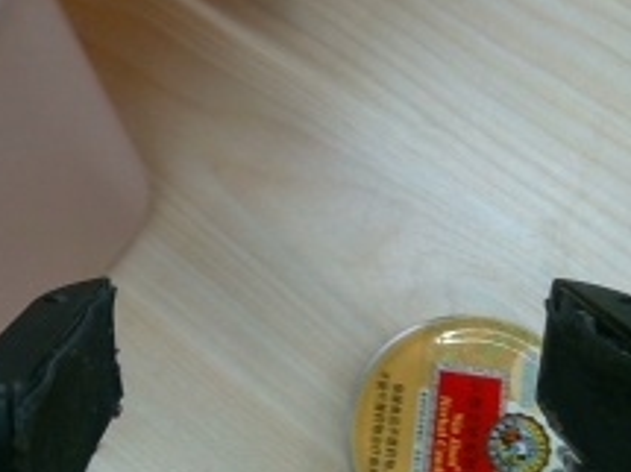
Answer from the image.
Measured from the camera, the red label at column 465, row 441 is 6.9 inches away.
In this photo, of the point at column 33, row 4 and the point at column 303, row 350, the one closer to the camera is the point at column 33, row 4.
A string stretched from the point at column 45, row 80 to the red label at column 465, row 441 would measure 5.4 inches.
In camera coordinates, the point at column 45, row 80 has a depth of 4.5 inches.
Measured from the camera, the point at column 336, row 177 is 8.6 inches away.
